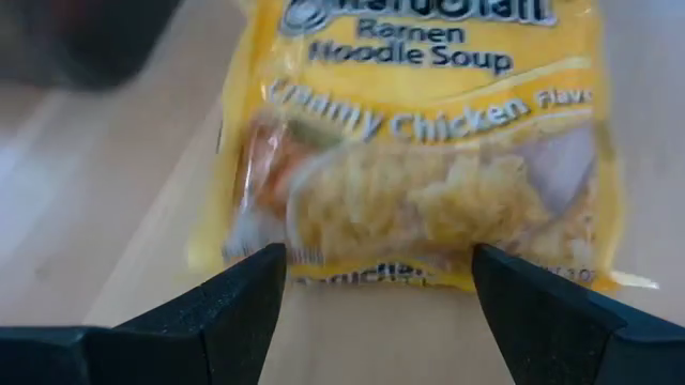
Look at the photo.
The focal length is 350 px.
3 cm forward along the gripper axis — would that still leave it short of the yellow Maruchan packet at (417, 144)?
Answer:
No.
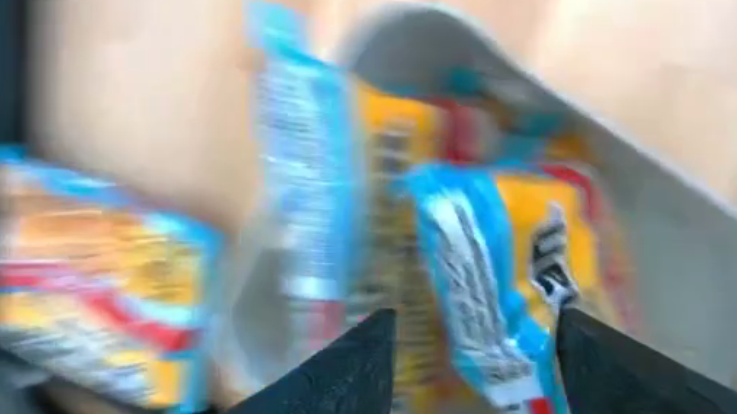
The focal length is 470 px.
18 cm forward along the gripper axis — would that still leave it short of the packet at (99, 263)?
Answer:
No.
